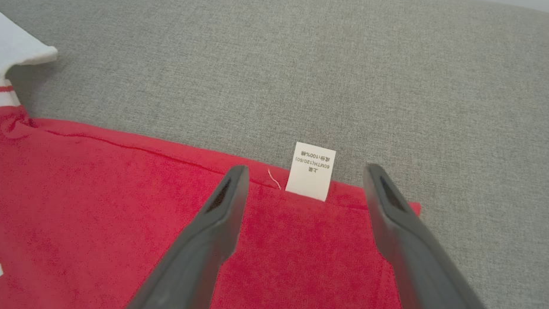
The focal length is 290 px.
Which way should the camera turn, left or right, for the garment near column 70, row 198 to still be visible after whatever is at the centre of the current view has left the frame? left
Suppose the planner flips the frame vertically. Which side, right or left, holds the garment near column 70, row 198? left
